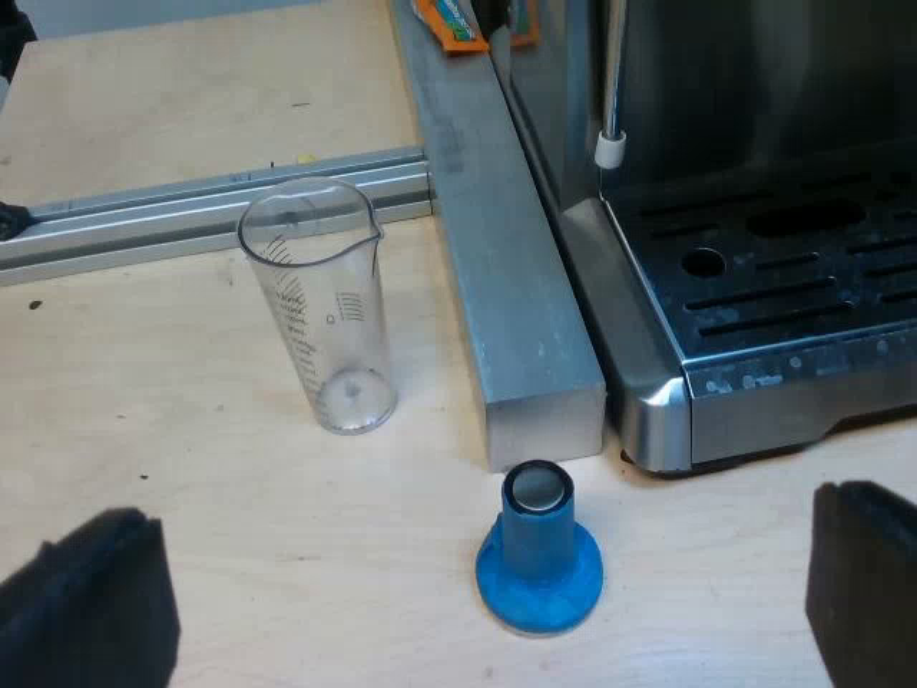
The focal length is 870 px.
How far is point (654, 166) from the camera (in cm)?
41.8
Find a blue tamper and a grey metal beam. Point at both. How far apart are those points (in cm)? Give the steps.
Blue tamper: pixel (539, 559), depth ≈ 32.7 cm
Grey metal beam: pixel (539, 376), depth ≈ 36.0 cm
Gap in the image plane ≈ 6.9 cm
Depth gap = 36.0 − 32.7 = 3.3 cm
Distance = √(gap in the image plane² + depth gap²) = √(6.9² + 3.3²) = 7.6 cm
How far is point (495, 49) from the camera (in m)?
0.53
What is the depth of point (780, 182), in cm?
42.2
